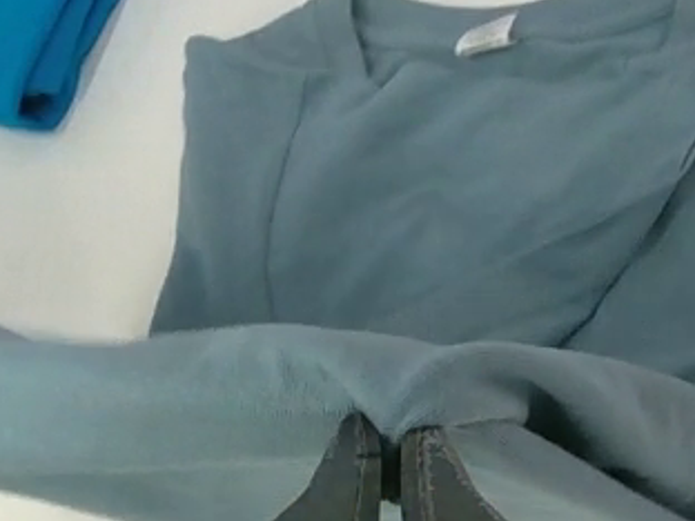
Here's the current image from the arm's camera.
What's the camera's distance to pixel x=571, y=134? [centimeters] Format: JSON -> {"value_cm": 39.1}
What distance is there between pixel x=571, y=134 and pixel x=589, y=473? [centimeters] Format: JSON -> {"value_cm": 22.6}
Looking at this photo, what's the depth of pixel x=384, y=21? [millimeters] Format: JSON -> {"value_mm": 465}
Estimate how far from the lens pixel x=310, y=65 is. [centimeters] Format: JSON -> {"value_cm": 47.8}
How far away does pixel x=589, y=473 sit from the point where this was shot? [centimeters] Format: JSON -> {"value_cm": 19.1}
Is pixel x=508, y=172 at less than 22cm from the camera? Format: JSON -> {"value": false}
